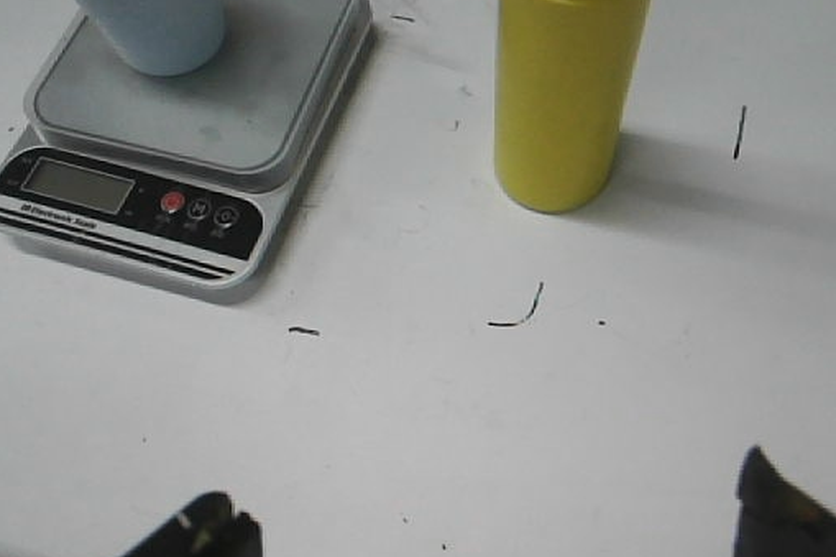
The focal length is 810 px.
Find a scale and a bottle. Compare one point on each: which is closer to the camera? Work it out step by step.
Scale: pixel (146, 178), depth ≈ 41.3 cm
Bottle: pixel (574, 4), depth ≈ 30.4 cm
Compare the depths: 30.4 < 41.3
Closer: bottle
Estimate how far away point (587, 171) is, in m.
0.405
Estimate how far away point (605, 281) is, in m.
0.414
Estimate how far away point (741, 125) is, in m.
0.459
